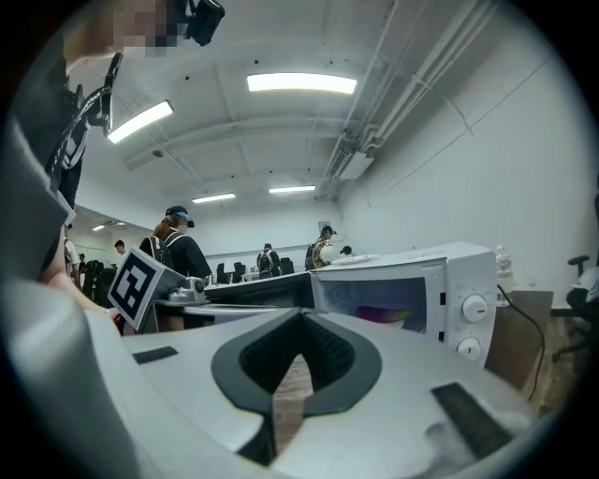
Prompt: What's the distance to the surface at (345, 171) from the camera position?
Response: 3.1 meters

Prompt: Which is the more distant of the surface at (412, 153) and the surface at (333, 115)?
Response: the surface at (333, 115)

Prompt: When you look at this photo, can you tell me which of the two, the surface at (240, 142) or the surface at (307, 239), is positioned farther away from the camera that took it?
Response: the surface at (307, 239)

